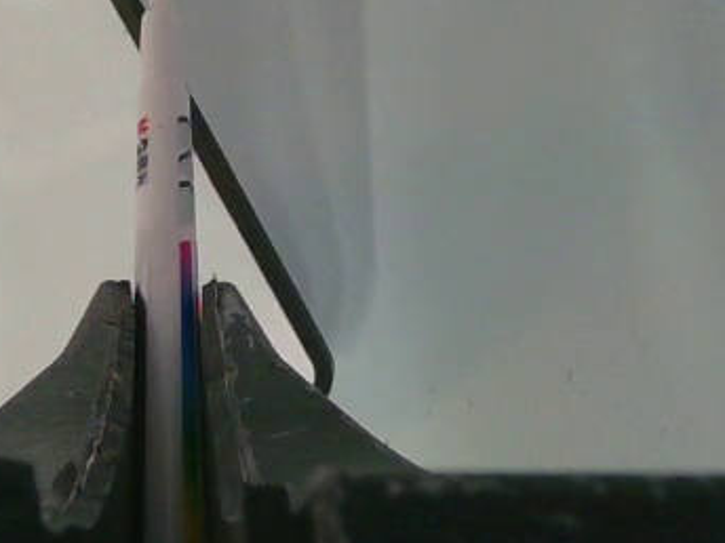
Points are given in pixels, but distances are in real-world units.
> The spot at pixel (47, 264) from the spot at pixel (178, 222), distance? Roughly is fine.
6 inches
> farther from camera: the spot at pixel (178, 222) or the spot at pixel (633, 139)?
the spot at pixel (633, 139)
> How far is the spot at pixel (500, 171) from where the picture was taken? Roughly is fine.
12 inches
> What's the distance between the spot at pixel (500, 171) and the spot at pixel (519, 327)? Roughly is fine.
2 inches
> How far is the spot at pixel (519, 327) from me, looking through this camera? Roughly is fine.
12 inches
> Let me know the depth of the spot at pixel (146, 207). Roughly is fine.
6 inches
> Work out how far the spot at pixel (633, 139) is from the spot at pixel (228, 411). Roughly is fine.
9 inches
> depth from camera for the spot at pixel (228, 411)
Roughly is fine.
4 inches
